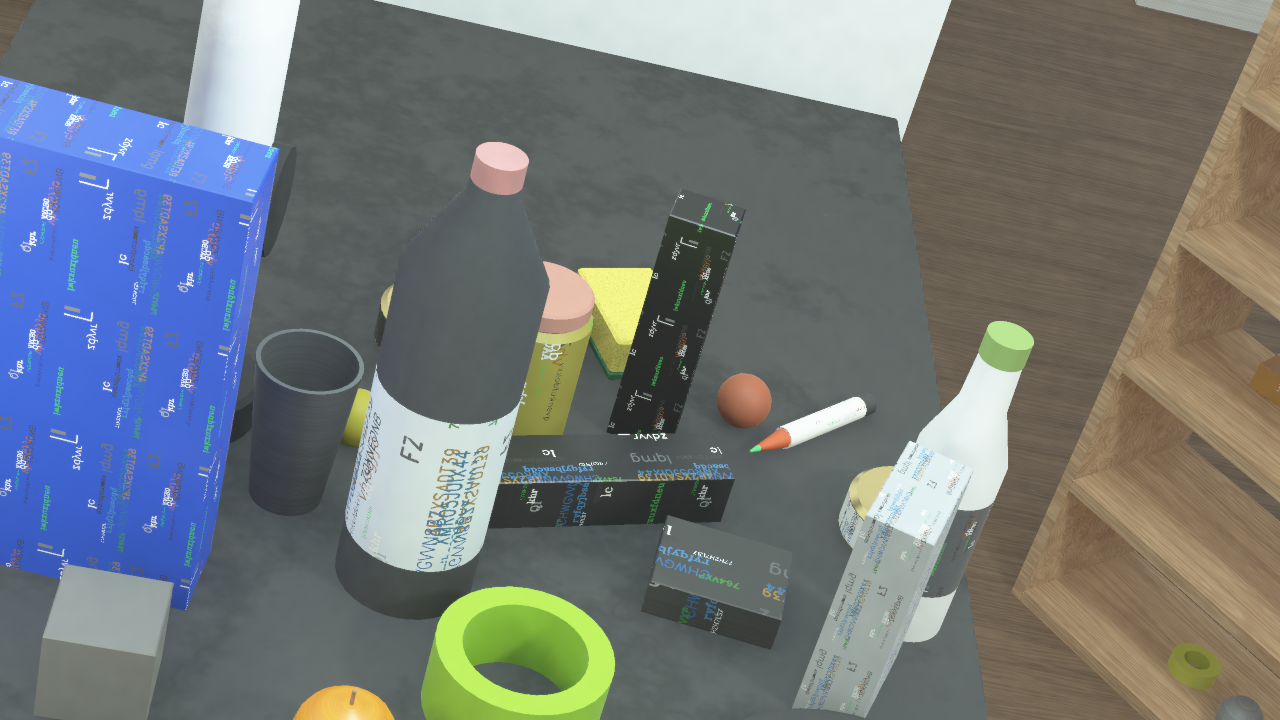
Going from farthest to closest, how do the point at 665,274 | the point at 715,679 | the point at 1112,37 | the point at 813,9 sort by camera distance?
1. the point at 1112,37
2. the point at 813,9
3. the point at 665,274
4. the point at 715,679

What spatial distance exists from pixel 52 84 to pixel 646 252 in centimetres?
49.3

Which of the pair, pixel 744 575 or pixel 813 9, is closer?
pixel 744 575

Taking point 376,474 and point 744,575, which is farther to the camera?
point 744,575

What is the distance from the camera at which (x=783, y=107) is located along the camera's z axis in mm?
2056

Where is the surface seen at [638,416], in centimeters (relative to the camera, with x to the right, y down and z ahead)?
(-0.1, 4.0, 157.3)

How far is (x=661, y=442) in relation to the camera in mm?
1525

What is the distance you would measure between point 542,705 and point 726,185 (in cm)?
73.5

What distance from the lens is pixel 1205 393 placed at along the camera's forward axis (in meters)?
2.502

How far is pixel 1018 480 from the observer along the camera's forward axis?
292.9 centimetres

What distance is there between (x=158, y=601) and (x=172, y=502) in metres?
0.067

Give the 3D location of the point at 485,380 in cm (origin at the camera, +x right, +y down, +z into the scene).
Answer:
(-8.9, 1.2, 128.1)

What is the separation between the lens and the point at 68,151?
1173 mm

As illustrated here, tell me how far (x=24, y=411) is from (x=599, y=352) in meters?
0.502

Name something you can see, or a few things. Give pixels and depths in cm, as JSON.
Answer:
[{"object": "block", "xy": [102, 646], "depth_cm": 121.7}]

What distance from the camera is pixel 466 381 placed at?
1278 mm

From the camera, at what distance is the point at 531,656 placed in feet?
4.485

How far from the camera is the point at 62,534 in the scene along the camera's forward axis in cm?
131.7
